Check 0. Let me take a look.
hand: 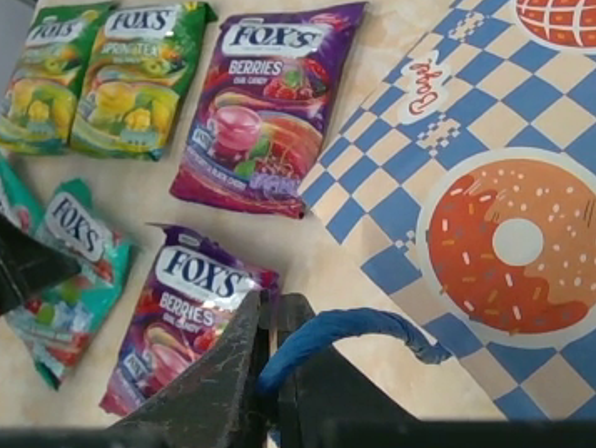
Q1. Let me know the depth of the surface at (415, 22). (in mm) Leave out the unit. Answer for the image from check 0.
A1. 450

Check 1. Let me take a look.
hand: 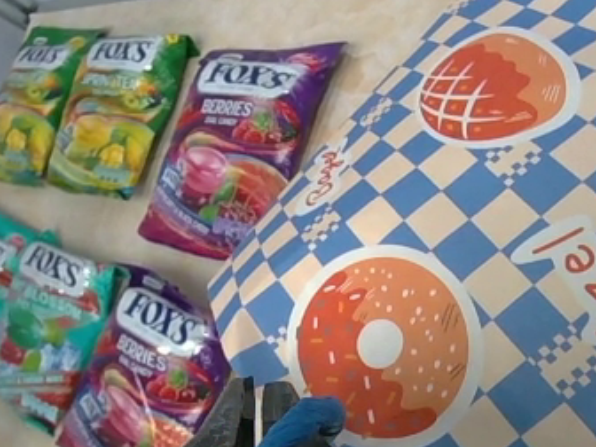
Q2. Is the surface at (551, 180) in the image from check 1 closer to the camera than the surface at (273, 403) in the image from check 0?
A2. no

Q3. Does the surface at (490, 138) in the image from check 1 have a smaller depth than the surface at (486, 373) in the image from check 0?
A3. no

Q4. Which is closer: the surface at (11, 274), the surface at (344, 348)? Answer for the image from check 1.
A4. surface at (344, 348)

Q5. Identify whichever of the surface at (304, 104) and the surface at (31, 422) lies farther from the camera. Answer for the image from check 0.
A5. surface at (31, 422)

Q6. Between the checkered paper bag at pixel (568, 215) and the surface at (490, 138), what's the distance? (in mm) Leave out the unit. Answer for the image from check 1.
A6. 31

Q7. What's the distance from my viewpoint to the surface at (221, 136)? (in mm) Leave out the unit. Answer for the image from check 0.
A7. 493

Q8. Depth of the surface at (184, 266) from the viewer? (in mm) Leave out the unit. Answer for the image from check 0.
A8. 480

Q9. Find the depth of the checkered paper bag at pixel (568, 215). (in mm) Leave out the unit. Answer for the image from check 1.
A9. 164

